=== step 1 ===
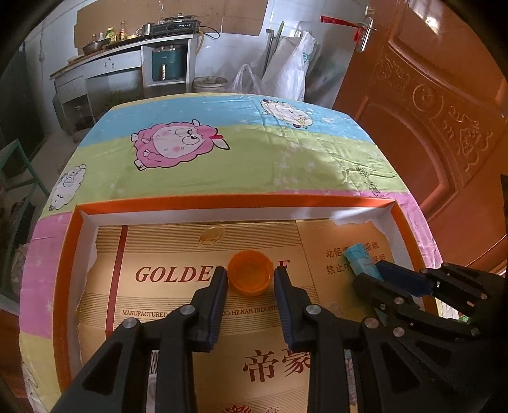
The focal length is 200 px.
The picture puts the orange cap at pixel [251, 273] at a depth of 12.6 centimetres.
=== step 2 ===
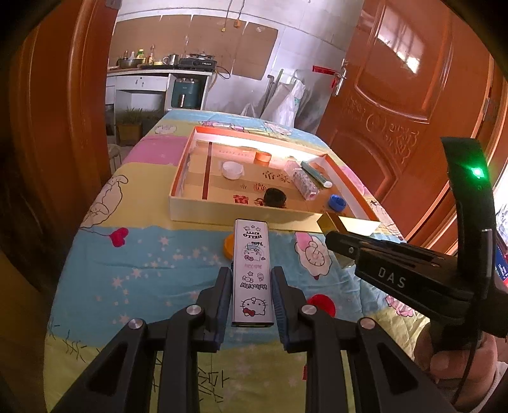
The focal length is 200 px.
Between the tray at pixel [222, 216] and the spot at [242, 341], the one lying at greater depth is the tray at pixel [222, 216].
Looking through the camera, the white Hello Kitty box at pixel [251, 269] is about 12.2 centimetres away.
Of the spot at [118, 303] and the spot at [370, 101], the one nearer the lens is the spot at [118, 303].
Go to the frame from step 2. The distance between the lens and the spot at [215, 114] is 55.1 centimetres.
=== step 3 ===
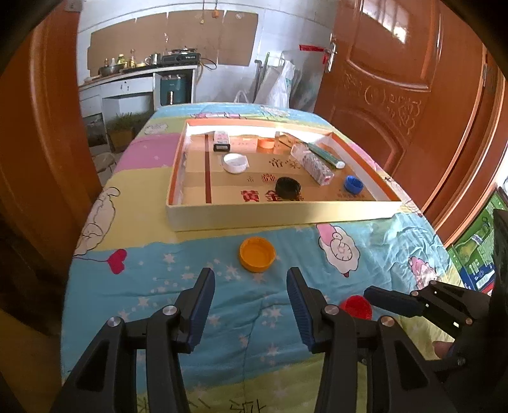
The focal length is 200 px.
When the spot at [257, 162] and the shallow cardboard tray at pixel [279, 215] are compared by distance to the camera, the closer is the shallow cardboard tray at pixel [279, 215].
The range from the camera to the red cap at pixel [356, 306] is 13.7 centimetres.
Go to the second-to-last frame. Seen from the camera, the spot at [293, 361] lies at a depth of 13.0 centimetres.
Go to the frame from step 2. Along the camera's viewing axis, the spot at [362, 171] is 73.4 centimetres out.
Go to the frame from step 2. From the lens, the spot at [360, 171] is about 74.8 centimetres away.
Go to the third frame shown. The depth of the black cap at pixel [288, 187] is 22.6 centimetres.
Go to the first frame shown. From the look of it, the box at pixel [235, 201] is 13.7 centimetres from the camera.
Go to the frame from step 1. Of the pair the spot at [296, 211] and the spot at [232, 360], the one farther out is the spot at [296, 211].
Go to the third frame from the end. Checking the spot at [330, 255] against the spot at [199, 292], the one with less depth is the spot at [199, 292].
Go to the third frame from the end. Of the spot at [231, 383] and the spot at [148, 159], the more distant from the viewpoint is the spot at [148, 159].
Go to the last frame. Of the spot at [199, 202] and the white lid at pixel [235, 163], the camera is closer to the spot at [199, 202].
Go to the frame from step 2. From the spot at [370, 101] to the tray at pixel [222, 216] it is 89.1 centimetres.
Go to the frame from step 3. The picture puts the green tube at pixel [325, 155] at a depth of 30.9 centimetres.
